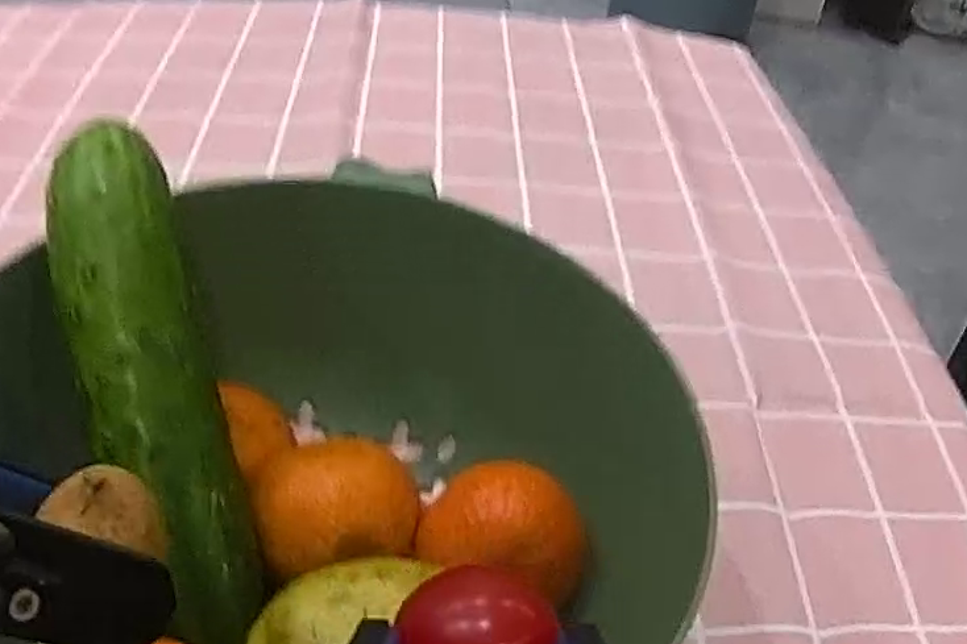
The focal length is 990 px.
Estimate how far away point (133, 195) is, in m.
0.235
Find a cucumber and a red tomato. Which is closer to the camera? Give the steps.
Cucumber: pixel (124, 295), depth ~ 22.9 cm
Red tomato: pixel (476, 628), depth ~ 14.2 cm
Compare the depths: 14.2 < 22.9
Answer: red tomato
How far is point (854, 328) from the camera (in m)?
0.398
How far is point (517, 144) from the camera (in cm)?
47.0
